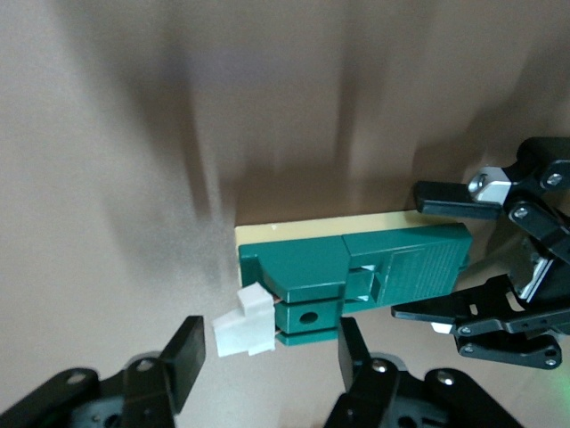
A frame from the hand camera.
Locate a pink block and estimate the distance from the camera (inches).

This image doesn't seem to have a pink block in it.

Find a white block and give the pixel.

(242, 323)

